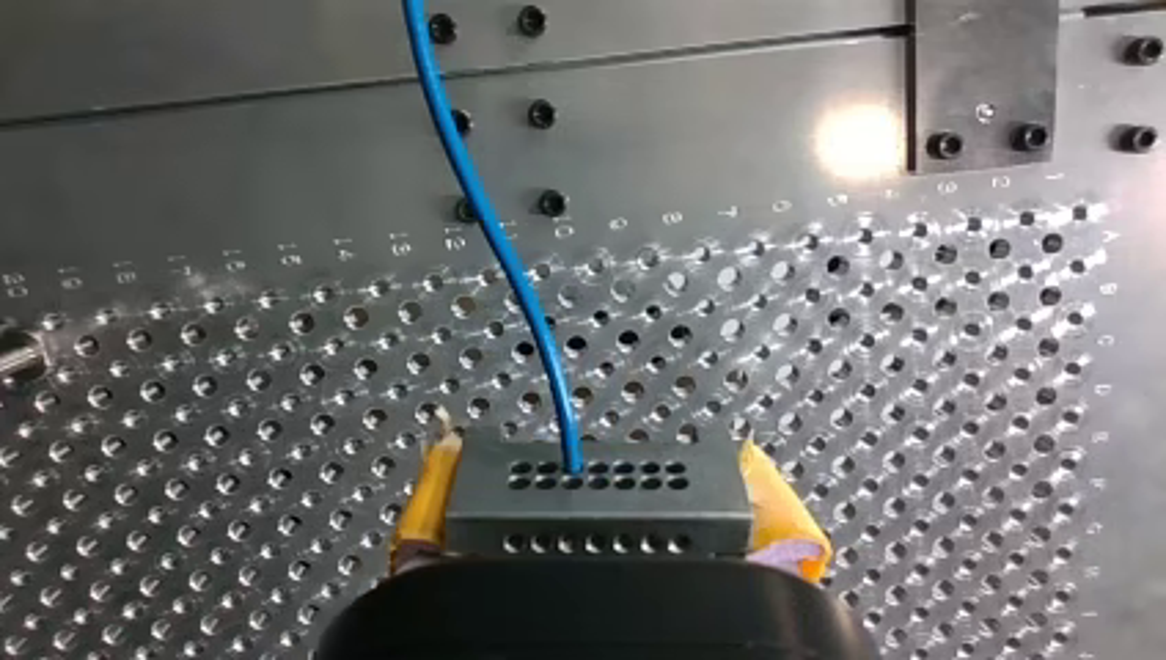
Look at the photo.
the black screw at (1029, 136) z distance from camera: 29.0 cm.
